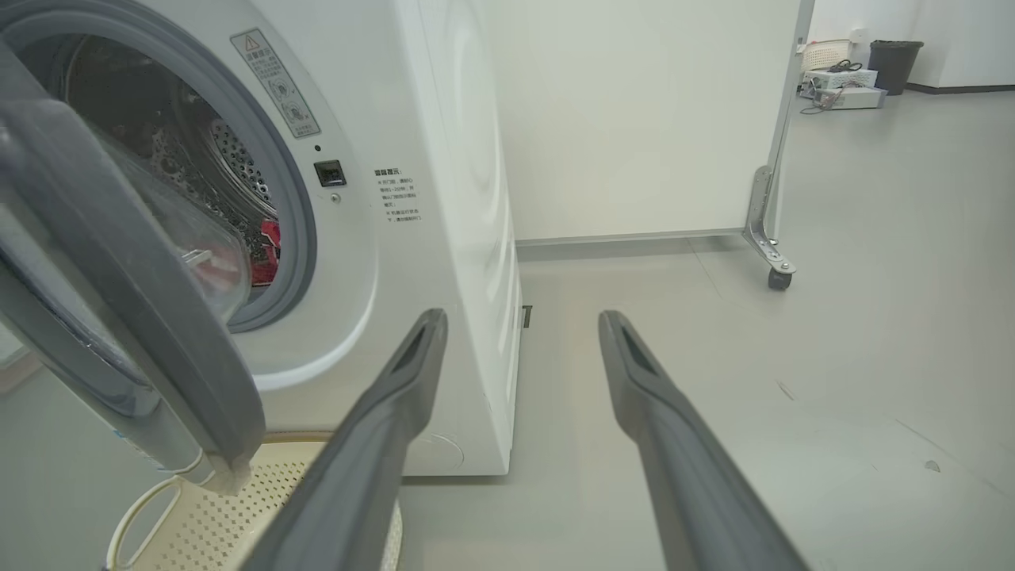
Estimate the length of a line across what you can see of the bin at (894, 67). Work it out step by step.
Actual size ≈ 26.0 cm
Opposite edges: (868, 64), (911, 69)
Size in the image = sqrt((911 - 868)^2 + (69 - 64)^2) = 43 px
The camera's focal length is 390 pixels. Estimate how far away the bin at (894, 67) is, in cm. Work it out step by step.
Distance from the camera = focal length * actual size / size in the image = 390 * 26.0 / 43 = 235.8 cm
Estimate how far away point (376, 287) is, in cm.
36.5
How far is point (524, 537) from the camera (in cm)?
49.5
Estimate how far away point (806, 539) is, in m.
0.449
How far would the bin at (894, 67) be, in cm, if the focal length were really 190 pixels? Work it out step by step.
Distance from the camera = focal length * actual size / size in the image = 190 * 26.0 / 43 = 114.9 cm
